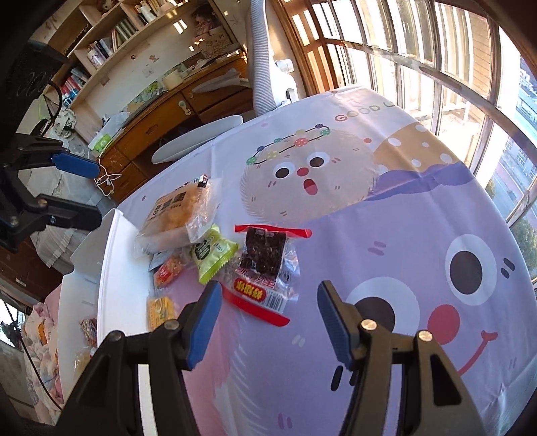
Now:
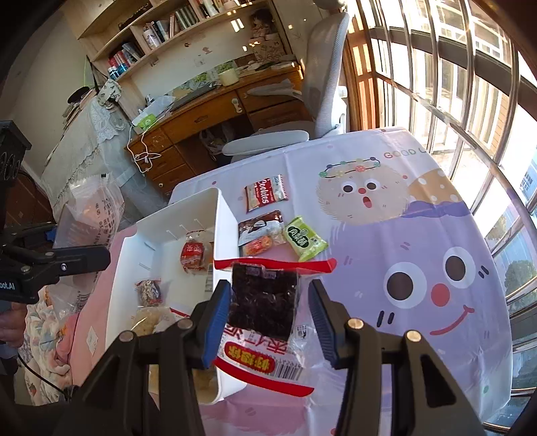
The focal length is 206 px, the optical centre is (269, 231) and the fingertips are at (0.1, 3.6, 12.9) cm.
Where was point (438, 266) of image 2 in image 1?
[439, 275]
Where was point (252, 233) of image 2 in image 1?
[161, 254]
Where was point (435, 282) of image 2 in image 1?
[434, 304]
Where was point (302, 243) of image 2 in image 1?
[204, 254]
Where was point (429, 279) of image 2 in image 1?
[423, 302]
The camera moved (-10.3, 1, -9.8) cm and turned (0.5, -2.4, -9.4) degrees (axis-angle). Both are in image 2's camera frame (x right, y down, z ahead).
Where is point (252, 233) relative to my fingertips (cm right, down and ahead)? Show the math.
Same point in image 1: (161, 254)
Lens distortion: too large to triangulate
Depth by eye: about 34.0 cm
Right of the camera = (x - centre x) * depth / focal length = (252 - 269) * 34.0 / 206 = -2.8 cm
Down from the camera = (y - centre y) * depth / focal length = (233 - 231) * 34.0 / 206 = 0.3 cm
Offset = (right, down, depth) - fingertips = (-2.8, 0.3, 34.0) - (0.1, 3.6, 12.9) = (-2.9, -3.3, 21.1) cm
Is that point where the fingertips would close? no
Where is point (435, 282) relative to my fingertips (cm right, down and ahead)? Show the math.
Same point in image 1: (434, 304)
Lens distortion: too large to triangulate
Depth by eye: about 20.9 cm
Right of the camera: about 22.9 cm
Down from the camera: about 7.1 cm
Offset = (right, down, depth) - fingertips = (22.9, 7.1, 20.9) - (0.1, 3.6, 12.9) = (22.8, 3.5, 8.0) cm
Is that point where the fingertips would close? no
